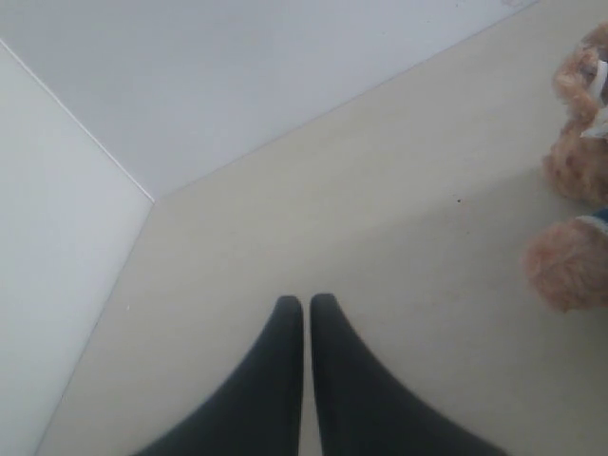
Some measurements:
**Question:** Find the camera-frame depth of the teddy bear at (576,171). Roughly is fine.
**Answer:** ~29 centimetres.

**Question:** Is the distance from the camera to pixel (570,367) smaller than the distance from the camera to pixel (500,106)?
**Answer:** Yes.

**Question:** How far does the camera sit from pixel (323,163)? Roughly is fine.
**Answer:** ~53 centimetres.

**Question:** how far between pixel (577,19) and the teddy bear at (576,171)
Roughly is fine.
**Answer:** ~27 centimetres.

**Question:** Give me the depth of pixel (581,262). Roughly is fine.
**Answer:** ~23 centimetres.

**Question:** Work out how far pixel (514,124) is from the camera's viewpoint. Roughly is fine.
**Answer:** ~41 centimetres.

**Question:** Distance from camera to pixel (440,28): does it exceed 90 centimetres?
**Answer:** No.

